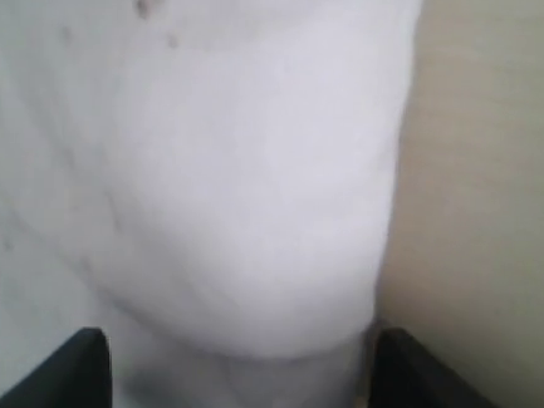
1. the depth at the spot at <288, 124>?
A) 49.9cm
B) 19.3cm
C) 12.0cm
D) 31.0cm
C)
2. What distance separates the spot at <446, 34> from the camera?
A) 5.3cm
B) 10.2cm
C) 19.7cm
B)
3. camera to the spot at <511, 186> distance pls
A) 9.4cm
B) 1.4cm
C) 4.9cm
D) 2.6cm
A)
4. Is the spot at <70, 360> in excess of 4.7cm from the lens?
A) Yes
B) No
A)
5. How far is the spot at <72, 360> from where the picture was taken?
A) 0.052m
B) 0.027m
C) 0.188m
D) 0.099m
D)
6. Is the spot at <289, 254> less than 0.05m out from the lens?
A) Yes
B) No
B)
